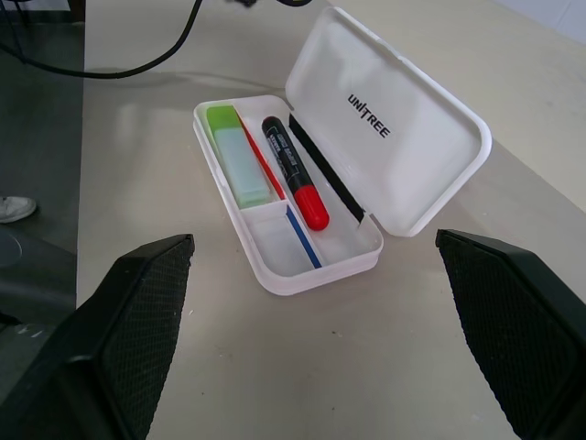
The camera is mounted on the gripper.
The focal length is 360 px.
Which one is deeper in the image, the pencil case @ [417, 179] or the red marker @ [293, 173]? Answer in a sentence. Comparing the pencil case @ [417, 179] and the red marker @ [293, 173], the more distant object is the red marker.
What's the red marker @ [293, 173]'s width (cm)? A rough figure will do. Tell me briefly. For the red marker @ [293, 173], the width is 2 cm.
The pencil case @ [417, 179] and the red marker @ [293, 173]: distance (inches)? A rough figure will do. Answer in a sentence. Going straight from the pencil case @ [417, 179] to the red marker @ [293, 173] covers 4 in.
